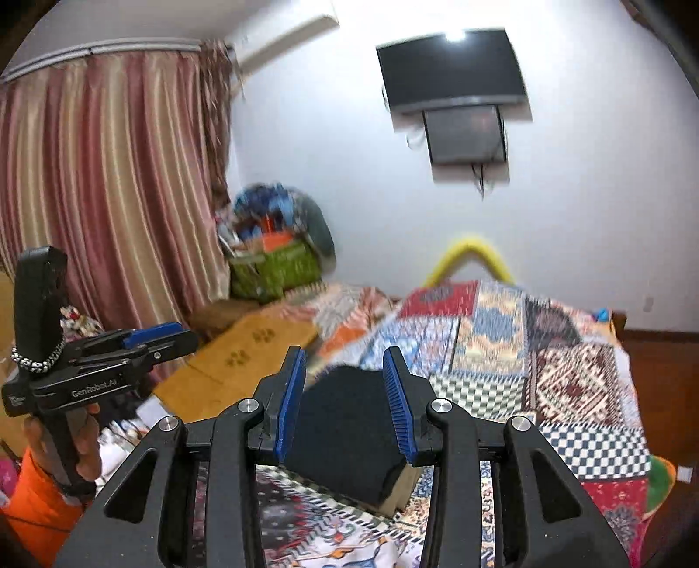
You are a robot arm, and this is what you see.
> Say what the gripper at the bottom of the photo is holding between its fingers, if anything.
nothing
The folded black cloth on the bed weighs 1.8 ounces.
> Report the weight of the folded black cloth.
The folded black cloth weighs 1.8 ounces.
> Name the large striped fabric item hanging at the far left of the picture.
a curtain
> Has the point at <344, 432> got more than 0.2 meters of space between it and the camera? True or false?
true
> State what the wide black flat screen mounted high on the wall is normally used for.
watching shows or videos
